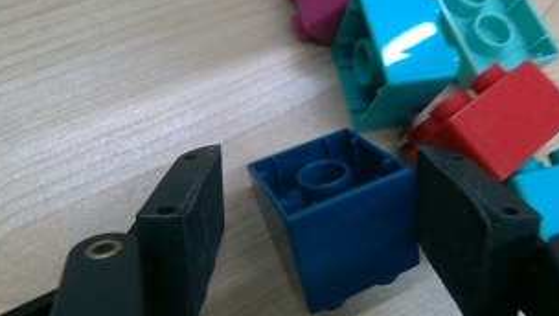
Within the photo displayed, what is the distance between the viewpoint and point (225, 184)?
11.6cm

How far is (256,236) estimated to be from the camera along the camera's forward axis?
0.113 meters

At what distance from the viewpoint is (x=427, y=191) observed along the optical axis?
0.265ft

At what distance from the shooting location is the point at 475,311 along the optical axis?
6.8 centimetres

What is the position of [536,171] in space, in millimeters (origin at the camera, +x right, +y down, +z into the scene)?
(60, 3, 93)

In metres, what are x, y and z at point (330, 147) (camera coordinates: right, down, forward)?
(0.012, -0.002, 0.096)

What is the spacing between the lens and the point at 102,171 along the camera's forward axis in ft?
0.375

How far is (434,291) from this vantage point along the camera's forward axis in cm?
11.3

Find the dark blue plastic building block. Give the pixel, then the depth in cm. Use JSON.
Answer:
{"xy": [341, 210], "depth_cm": 7.5}

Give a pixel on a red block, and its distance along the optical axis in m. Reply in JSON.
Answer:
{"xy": [502, 118], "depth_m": 0.096}

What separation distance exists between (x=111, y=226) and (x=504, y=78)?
111 millimetres

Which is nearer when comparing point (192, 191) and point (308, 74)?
point (192, 191)

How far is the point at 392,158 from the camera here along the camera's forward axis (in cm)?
8.3

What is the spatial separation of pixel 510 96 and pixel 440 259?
0.048 meters

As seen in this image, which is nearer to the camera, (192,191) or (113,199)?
(192,191)

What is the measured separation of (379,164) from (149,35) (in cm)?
8.8

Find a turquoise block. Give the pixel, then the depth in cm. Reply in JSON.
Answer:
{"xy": [394, 54], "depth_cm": 10.0}

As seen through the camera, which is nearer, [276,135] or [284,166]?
[284,166]

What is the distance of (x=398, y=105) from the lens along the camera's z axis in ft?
0.362
